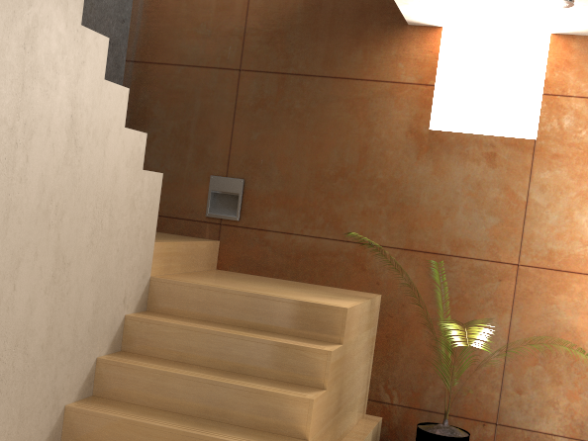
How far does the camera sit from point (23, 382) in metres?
3.45

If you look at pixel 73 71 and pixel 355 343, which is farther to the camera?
pixel 355 343

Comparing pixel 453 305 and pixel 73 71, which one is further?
pixel 453 305

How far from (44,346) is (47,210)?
575mm

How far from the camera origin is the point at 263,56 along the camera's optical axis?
5438mm

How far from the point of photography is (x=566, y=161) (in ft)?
16.3

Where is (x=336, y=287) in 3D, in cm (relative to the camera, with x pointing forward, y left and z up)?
(529, -25, -40)

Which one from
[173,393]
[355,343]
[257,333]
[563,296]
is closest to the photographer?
[173,393]

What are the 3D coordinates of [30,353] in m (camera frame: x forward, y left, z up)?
(3.48, 1.06, -0.54)

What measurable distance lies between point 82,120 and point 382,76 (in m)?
2.17

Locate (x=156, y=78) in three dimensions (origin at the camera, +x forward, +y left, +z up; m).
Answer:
(5.62, 0.88, 0.91)

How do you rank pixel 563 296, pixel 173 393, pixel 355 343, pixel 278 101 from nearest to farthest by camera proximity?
pixel 173 393
pixel 355 343
pixel 563 296
pixel 278 101

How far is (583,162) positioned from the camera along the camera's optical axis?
4948 millimetres

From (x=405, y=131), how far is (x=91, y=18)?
77.9 inches

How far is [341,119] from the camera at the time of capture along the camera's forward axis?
5.31m

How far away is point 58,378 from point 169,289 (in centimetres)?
91

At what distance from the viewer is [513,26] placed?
4.94 metres

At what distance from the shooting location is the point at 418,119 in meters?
5.19

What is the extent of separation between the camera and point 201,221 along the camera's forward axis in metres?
5.52

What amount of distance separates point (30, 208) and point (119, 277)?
906mm

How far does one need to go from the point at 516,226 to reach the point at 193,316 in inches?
75.4

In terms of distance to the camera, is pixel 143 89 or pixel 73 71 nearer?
pixel 73 71

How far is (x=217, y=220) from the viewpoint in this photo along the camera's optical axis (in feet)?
18.0
